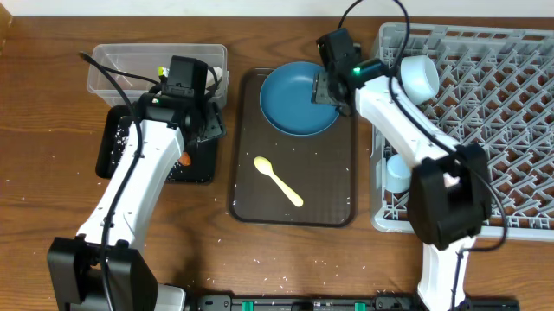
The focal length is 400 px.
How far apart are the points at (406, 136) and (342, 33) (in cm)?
24.2
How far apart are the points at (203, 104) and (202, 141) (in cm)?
6.7
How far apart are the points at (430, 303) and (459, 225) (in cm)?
22.0
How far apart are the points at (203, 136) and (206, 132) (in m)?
0.009
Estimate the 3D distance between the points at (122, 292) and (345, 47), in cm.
50.9
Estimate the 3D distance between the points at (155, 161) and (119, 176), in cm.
4.5
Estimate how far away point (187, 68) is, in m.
0.600
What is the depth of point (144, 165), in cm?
48.3
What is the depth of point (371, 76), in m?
0.616
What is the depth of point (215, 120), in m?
0.725
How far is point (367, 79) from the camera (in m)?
0.614
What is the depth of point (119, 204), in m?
0.449
